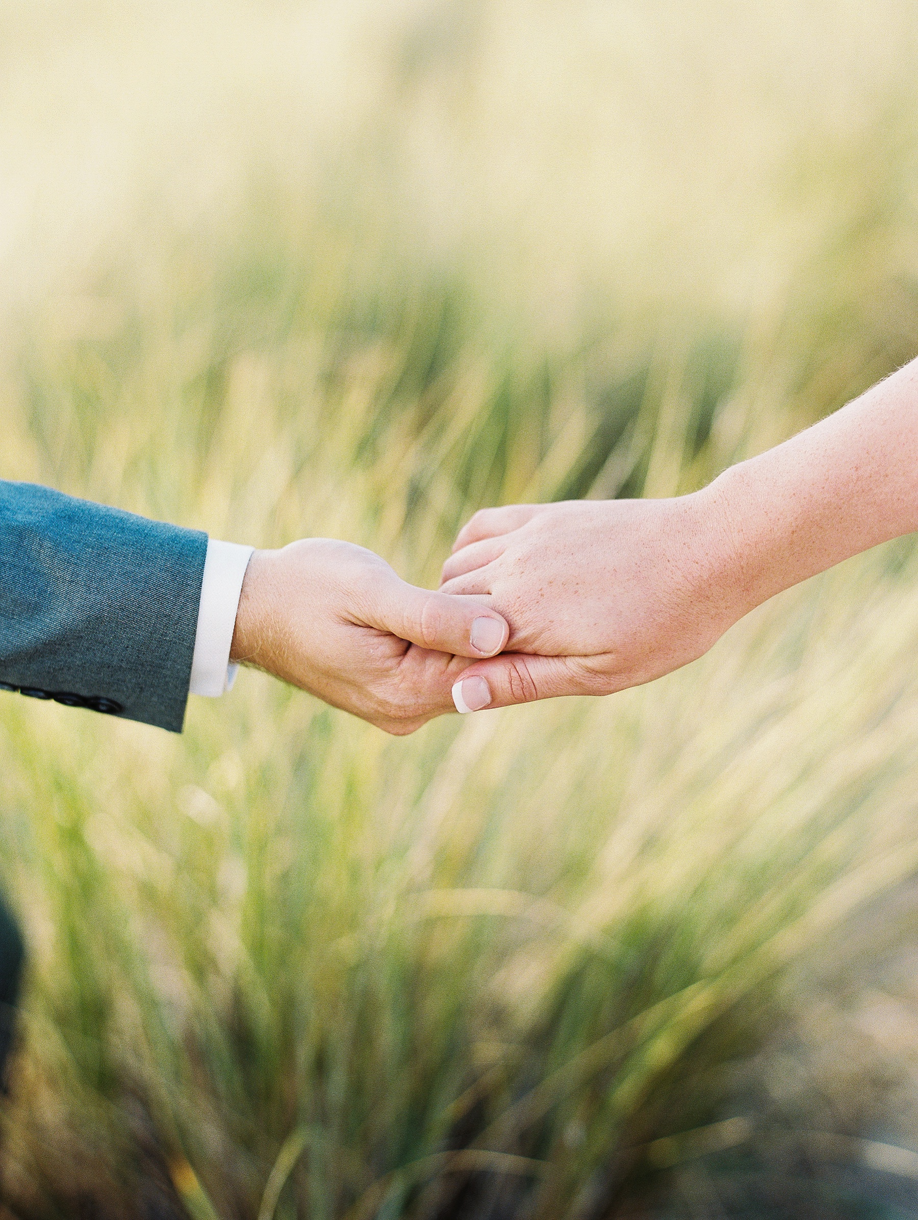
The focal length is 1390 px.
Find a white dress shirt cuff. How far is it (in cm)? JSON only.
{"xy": [219, 616], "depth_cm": 61.3}
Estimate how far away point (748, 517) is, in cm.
59.6
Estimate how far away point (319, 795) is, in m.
0.719
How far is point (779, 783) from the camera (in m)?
0.766
